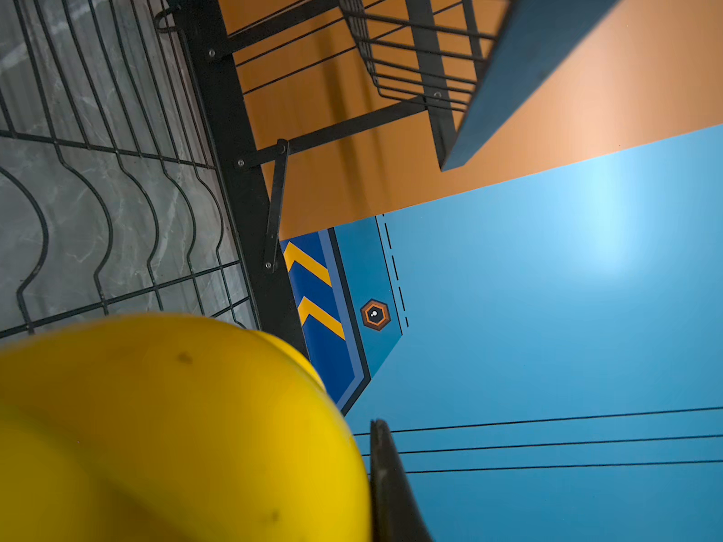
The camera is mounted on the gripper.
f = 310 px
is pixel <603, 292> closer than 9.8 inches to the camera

No.

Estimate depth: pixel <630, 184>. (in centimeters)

Approx. 36.1 centimeters.

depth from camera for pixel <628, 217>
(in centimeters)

Approx. 36.9 centimeters.

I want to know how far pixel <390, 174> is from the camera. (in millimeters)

Approx. 414 millimeters.

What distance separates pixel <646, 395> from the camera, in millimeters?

Approx. 409 millimeters.

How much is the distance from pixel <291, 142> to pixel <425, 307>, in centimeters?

Approx. 28.0 centimeters.

